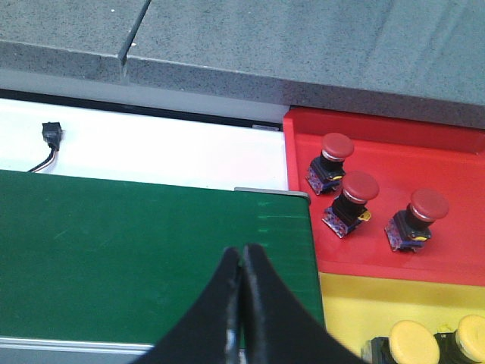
Q1. From the hand camera, give the yellow button at pixel <413, 345>'s vertical offset from the gripper centerline.
A1. Down by 14.9 cm.

Q2. How far do the fingertips need to slide left or right to match up with the yellow button at pixel <413, 345>?
A2. Right by 12.6 cm.

Q3. What depth would a depth sensor at the camera report for the yellow button at pixel <413, 345>?
A3. Roughly 28.3 cm.

